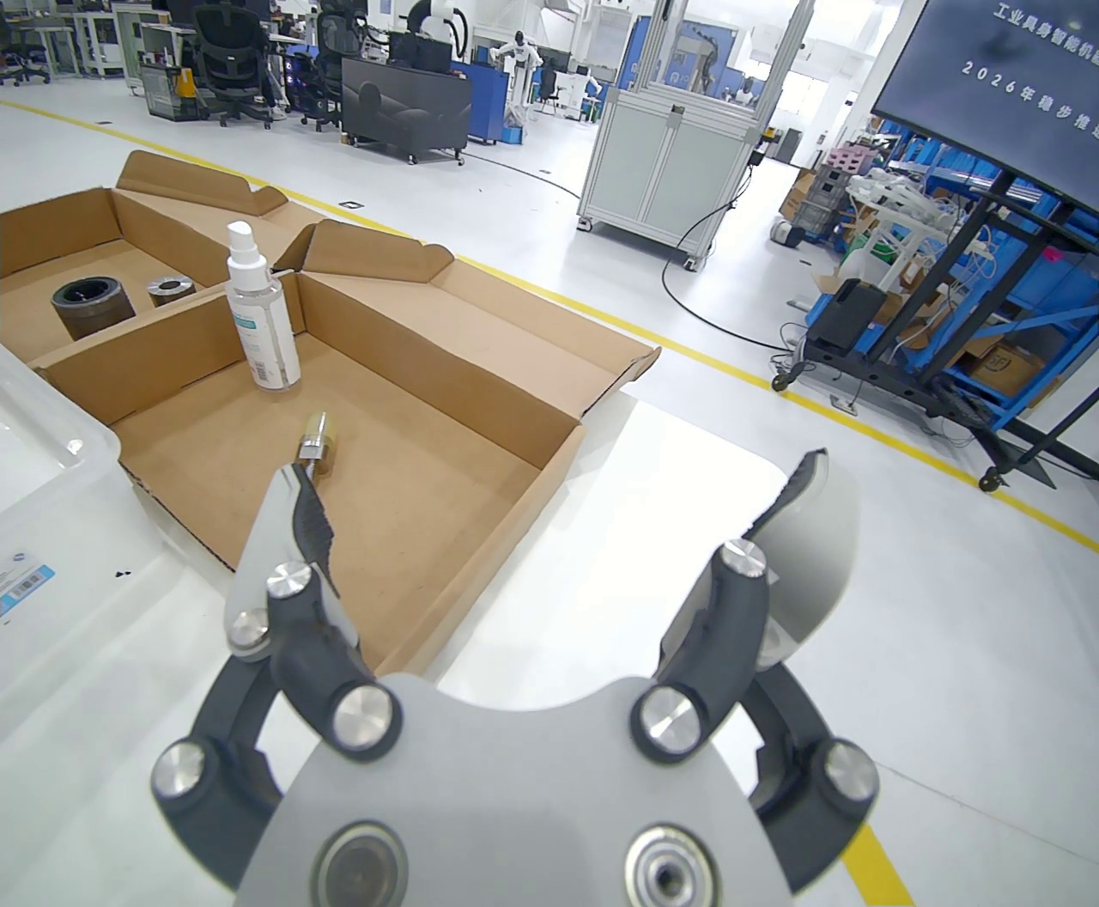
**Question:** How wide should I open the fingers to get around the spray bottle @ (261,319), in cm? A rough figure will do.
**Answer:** Around 4 centimetres across.

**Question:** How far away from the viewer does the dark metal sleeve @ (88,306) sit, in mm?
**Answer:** Estimated at 310 millimetres.

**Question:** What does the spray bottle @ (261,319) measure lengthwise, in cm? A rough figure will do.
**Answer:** Somewhere around 14 centimetres.

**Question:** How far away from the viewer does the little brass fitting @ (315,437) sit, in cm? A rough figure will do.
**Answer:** 32 centimetres from the camera.

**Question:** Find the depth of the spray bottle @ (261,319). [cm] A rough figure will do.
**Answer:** It's about 33 centimetres away.

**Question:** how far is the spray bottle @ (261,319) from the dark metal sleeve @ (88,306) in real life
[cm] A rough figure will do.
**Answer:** It comes to 14 centimetres.

